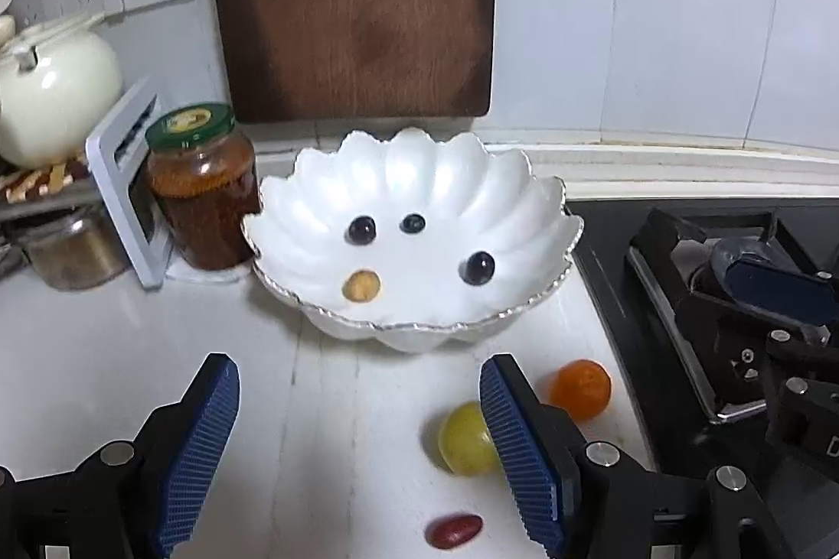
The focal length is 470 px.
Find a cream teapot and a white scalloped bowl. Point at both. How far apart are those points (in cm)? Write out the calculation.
Cream teapot: at (55, 93), depth ≈ 34.0 cm
White scalloped bowl: at (533, 212), depth ≈ 42.2 cm
Gap across the image ≈ 44.6 cm
Depth gap = 42.2 - 34.0 = 8.2 cm
Total distance = √(gap across the image² + depth gap²) = √(44.6² + 8.2²) = 45.3 cm
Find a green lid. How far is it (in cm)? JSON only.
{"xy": [191, 126], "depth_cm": 37.4}
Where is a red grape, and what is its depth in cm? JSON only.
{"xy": [453, 531], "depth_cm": 22.9}
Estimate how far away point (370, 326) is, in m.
0.300
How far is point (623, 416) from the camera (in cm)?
28.5
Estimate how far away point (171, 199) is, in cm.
38.3
